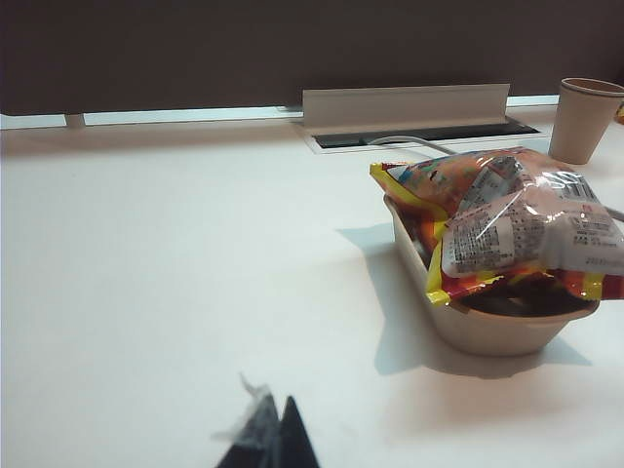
Answer this for the image: the spot at (493, 264) closer to the camera than the spot at (207, 323)? True or false?
true

Can you tell if the spot at (376, 266) is closer to the camera than the box at (479, 327)? True or false?
false

Which one's further back, the spot at (58, 159) or the spot at (432, 318)?
spot at (58, 159)

Which is the more distant of the spot at (574, 87) and the spot at (554, 398)?
spot at (574, 87)

